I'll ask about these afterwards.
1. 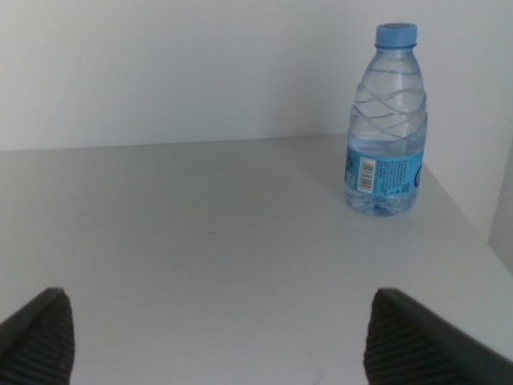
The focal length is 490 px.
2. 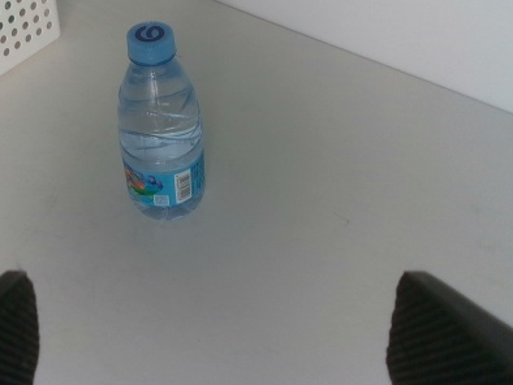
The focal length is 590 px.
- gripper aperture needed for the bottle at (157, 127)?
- 6.0 centimeters.
